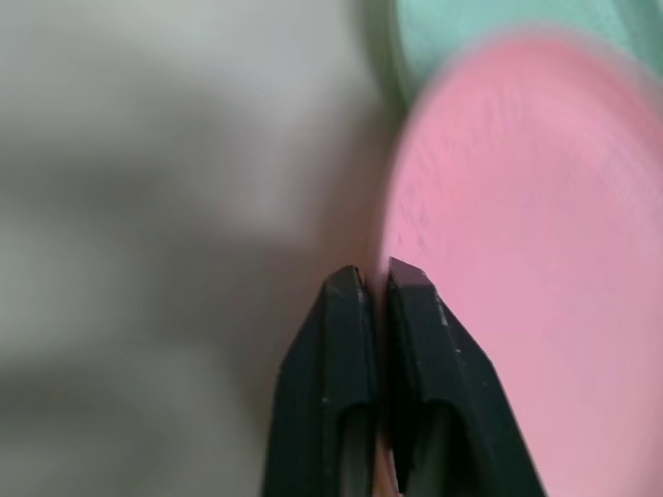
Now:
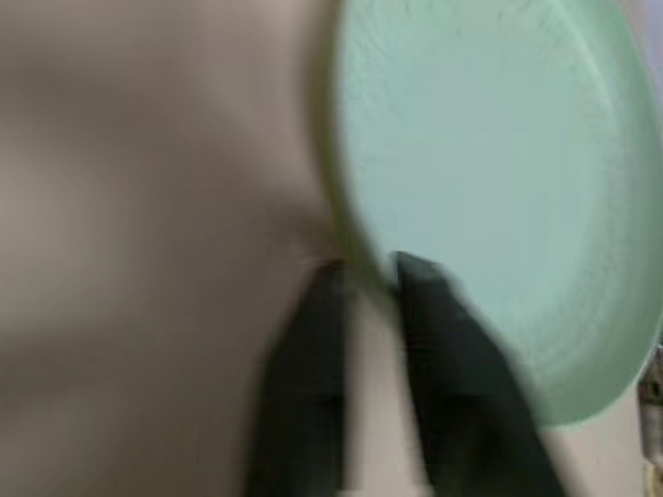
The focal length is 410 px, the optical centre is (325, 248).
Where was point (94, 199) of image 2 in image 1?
[264, 121]
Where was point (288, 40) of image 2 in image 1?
[343, 17]
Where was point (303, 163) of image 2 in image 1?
[373, 93]
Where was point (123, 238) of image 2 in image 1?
[285, 143]
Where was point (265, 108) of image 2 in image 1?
[341, 61]
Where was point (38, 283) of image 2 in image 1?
[250, 168]
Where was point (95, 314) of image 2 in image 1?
[282, 186]
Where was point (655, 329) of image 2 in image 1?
out of view
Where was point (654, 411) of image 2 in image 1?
out of view
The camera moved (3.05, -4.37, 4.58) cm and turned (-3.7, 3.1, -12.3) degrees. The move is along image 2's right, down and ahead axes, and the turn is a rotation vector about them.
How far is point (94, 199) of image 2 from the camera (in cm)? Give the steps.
Same point in image 1: (264, 121)
Lens distortion: small
With the camera's turn undone = (264, 121) rotated by (3.7, -3.1, 12.3) degrees = (272, 77)
Shift in x = 272 - 94 = 178 px
Pixels from centre = 272 - 325 = -53 px
Depth = (focal length * move right - pixels from centre * move ahead) / shift = (410 * 3.05 - (-53) * 4.58) / 178 = (1250.5 - (-242.74)) / 178 = 1493.24 / 178 = 8.4 cm
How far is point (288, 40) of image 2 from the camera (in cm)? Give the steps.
Same point in image 1: (343, 17)
Lens distortion: small
With the camera's turn undone = (343, 17) rotated by (3.7, -3.1, 12.3) degrees = (375, -11)
Shift in x = 375 - 288 = 87 px
Pixels from centre = 375 - 325 = 50 px
Depth = (focal length * move right - pixels from centre * move ahead) / shift = (410 * 3.05 - 50 * 4.58) / 87 = (1250.5 - 229) / 87 = 1021.5 / 87 = 11.7 cm
